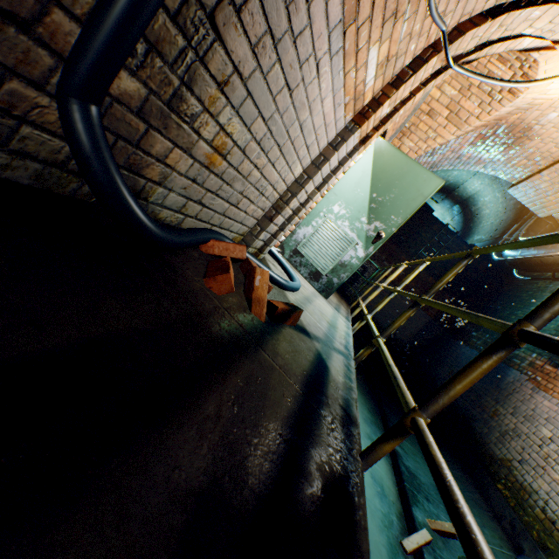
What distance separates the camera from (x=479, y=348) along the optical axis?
7207 millimetres

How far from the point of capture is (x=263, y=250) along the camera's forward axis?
8.63 feet

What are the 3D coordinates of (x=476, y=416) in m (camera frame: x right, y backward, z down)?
(3.87, -5.49, 2.69)

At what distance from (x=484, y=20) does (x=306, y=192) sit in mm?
1725

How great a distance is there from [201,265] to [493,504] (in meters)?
5.21

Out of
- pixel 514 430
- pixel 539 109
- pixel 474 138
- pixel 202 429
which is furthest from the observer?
pixel 514 430

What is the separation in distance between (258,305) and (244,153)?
0.83 m

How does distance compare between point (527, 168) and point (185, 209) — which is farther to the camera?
point (527, 168)

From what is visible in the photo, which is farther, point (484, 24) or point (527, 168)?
point (527, 168)

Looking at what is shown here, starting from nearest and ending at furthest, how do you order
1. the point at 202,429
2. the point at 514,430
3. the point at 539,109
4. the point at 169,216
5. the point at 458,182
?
1. the point at 202,429
2. the point at 169,216
3. the point at 539,109
4. the point at 514,430
5. the point at 458,182

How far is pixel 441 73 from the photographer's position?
7.38 feet

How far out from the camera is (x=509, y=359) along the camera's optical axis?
19.6 feet

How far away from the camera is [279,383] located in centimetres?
105

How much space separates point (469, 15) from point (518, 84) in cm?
79

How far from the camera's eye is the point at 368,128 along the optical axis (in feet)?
7.63

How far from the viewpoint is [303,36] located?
3.93 ft

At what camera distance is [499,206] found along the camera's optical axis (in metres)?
14.4

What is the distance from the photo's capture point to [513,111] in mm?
3486

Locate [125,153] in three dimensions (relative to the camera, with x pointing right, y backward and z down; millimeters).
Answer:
(-553, -1002, -452)

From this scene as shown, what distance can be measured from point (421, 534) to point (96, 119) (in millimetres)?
3881

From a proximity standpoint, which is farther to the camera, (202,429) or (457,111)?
(457,111)

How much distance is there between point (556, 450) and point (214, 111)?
5764 millimetres

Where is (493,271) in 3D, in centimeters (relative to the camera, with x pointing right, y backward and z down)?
(717, -935, -28)
